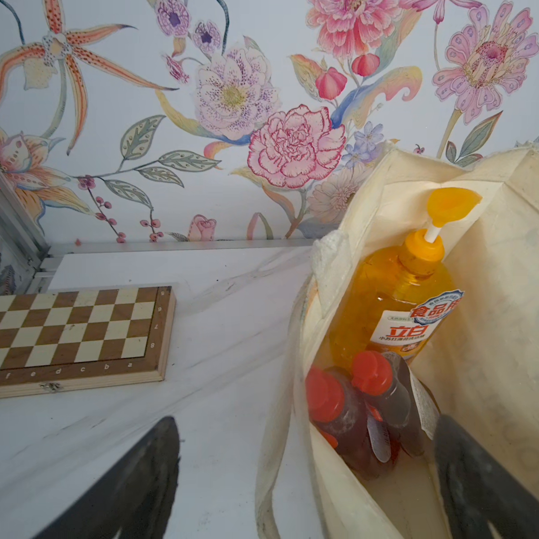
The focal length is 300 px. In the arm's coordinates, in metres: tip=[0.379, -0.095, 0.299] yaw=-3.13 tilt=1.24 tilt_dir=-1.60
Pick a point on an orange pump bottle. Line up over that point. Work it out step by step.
Orange pump bottle: pixel (389, 304)
Where the gripper would land: (275, 532)
Offset right in the picture ≈ 0.085 m
Offset up in the picture ≈ 0.131 m
Picture right, in the arm's axes = (cos(yaw), sin(yaw)) = (cos(-3.13), sin(-3.13)) = (-1.000, -0.012)
Picture up, in the arm's axes = (-sin(yaw), cos(yaw)) = (0.012, -1.000)
Move = offset right · picture right + offset up · picture up = 0.085 · (-1.000, -0.012) + 0.131 · (0.012, -1.000) = (-0.083, -0.132) m
Target = tip + move = (0.379, -0.095) + (-0.083, -0.132) = (0.296, -0.227) m
Distance to move = √((-0.083)² + (-0.132)²) = 0.156 m
Already lined up (within 0.02 m)? 0.156 ≥ 0.02, so no
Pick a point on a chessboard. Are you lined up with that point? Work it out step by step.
Chessboard: pixel (59, 335)
Where the gripper would land: (275, 532)
Offset right in the picture ≈ -0.281 m
Offset up in the picture ≈ 0.172 m
Picture right, in the arm's axes = (cos(yaw), sin(yaw)) = (cos(-3.13), sin(-3.13)) = (-1.000, -0.012)
Picture up, in the arm's axes = (-sin(yaw), cos(yaw)) = (0.012, -1.000)
Move = offset right · picture right + offset up · picture up = -0.281 · (-1.000, -0.012) + 0.172 · (0.012, -1.000) = (0.283, -0.169) m
Target = tip + move = (0.379, -0.095) + (0.283, -0.169) = (0.662, -0.264) m
Distance to move = √(0.283² + (-0.169)²) = 0.330 m
Lined up (within 0.02 m)? 0.330 ≥ 0.02, so no
